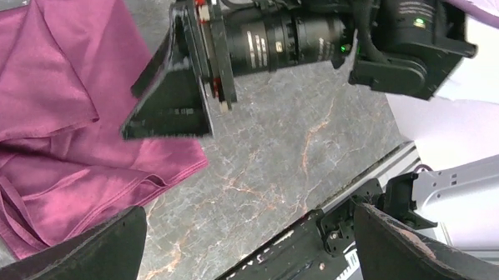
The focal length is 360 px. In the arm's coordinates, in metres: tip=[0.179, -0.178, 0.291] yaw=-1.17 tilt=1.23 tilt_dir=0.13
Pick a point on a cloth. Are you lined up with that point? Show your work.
Cloth: pixel (14, 77)
Spot straight below the gripper: (83, 241)
Offset right in the image: about -0.083 m
Offset up in the image: about 0.157 m
Image right, in the arm's axes = (cos(yaw), sin(yaw)) = (cos(-1.17), sin(-1.17)) = (0.390, -0.921)
Image up, in the arm's axes = (-sin(yaw), cos(yaw)) = (0.921, 0.390)
Move = offset right * image right + offset up * image up = -0.083 * (0.390, -0.921) + 0.157 * (0.921, 0.390) = (0.112, 0.138) m
Target = tip + move = (0.179, -0.178) + (0.112, 0.138) = (0.291, -0.040) m
Distance to move = sqrt(0.112^2 + 0.138^2) = 0.178 m
Lined up (within 0.02 m)? 0.178 >= 0.02, so no
